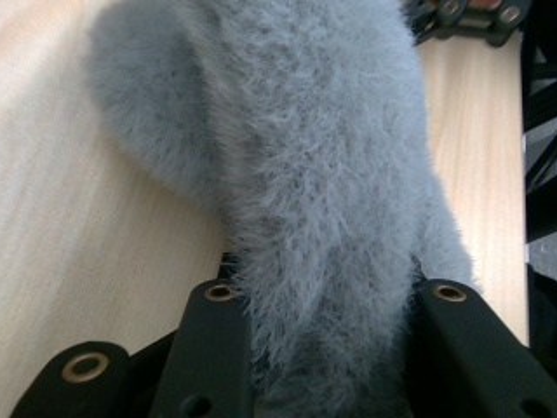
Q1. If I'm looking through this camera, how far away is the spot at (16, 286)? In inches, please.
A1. It's about 4.2 in away.

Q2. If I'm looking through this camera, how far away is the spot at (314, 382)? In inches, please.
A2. It's about 2.8 in away.

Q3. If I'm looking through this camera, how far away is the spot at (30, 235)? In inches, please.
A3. It's about 4.4 in away.

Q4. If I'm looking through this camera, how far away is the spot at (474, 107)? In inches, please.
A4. It's about 8.6 in away.

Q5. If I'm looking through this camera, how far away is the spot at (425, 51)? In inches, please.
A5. It's about 8.5 in away.

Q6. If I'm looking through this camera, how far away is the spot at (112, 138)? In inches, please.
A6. It's about 4.8 in away.

